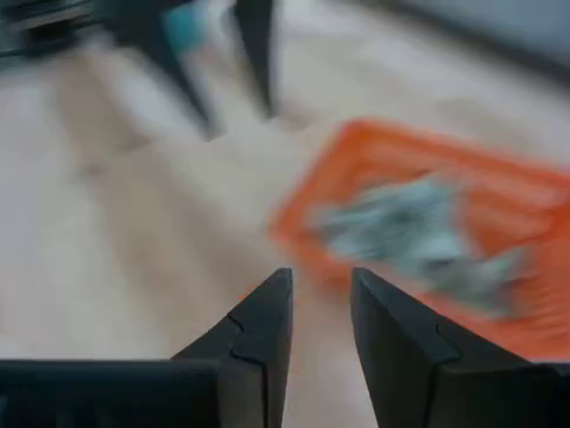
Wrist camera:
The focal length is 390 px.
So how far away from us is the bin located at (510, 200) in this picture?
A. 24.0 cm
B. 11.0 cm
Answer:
A
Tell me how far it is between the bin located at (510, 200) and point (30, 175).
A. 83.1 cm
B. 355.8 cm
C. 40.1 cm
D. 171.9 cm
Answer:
C
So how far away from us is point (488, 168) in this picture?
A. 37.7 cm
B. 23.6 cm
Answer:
B
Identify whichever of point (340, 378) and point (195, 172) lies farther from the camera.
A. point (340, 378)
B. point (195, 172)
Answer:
B
